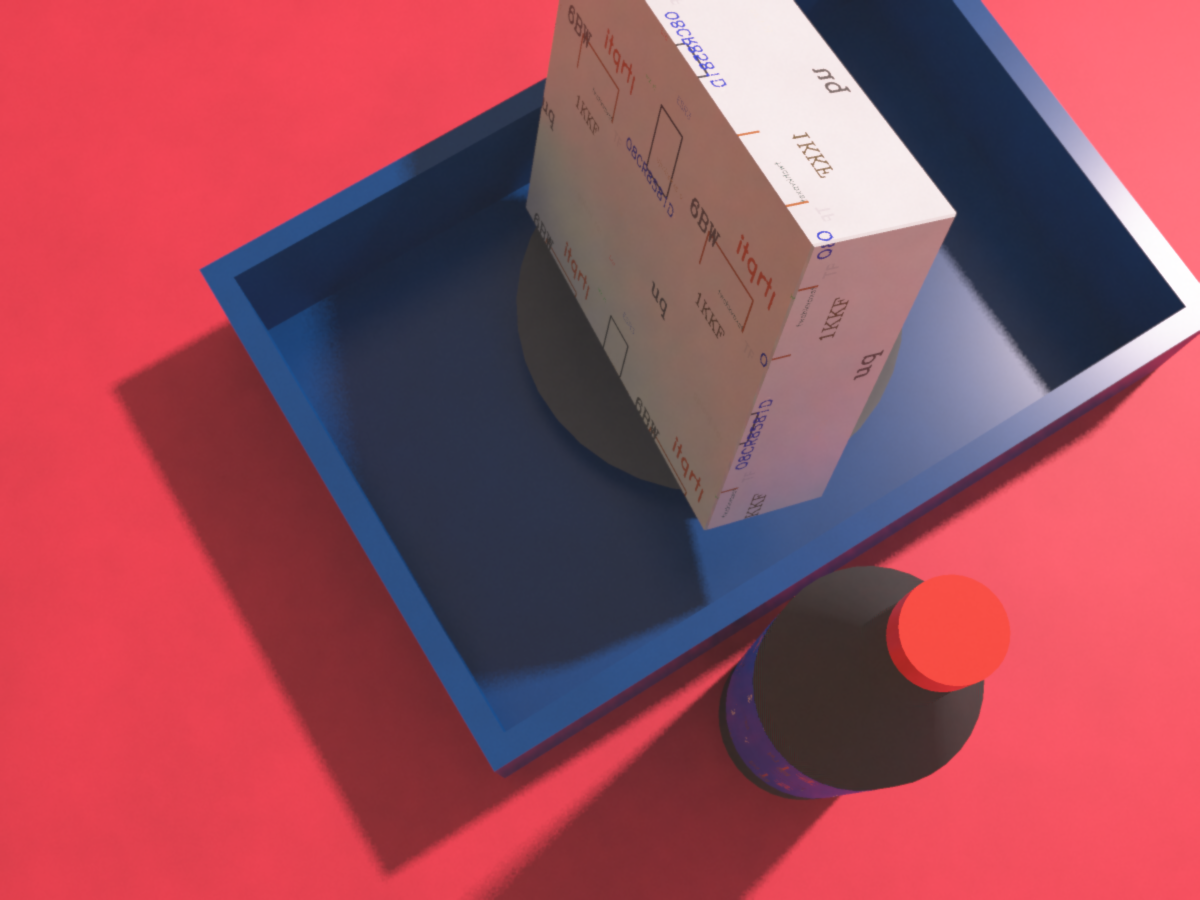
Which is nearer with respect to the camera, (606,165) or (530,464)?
(606,165)

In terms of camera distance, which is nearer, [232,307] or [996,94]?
[232,307]

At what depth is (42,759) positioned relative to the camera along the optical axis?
67.6cm

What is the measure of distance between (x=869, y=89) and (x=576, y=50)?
0.21 m

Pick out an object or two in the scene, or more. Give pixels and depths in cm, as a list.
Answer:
- box [730, 234]: 53.0 cm

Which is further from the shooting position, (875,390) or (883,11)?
(883,11)

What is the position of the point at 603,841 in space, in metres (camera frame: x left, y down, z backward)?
(-0.002, 0.179, -0.669)

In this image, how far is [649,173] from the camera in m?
0.58

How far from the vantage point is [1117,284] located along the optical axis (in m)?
0.70

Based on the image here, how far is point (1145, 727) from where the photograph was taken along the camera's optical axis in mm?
683

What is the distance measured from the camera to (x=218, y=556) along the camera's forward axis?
701 mm

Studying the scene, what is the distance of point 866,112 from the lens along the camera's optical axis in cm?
52.7

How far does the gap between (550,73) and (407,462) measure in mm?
197

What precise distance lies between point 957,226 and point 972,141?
0.05m

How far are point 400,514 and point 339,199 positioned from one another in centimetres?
15.2

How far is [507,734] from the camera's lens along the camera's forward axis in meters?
0.61

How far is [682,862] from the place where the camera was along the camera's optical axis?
66.6 cm

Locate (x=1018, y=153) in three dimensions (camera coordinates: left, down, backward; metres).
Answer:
(-0.205, -0.145, -0.717)
